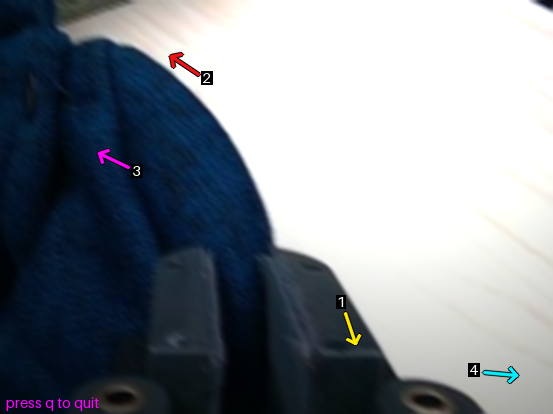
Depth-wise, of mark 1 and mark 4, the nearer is mark 1.
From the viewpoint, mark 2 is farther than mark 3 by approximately 27.2 cm.
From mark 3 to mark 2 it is 28.6 cm.
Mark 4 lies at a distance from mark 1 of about 20.9 cm.
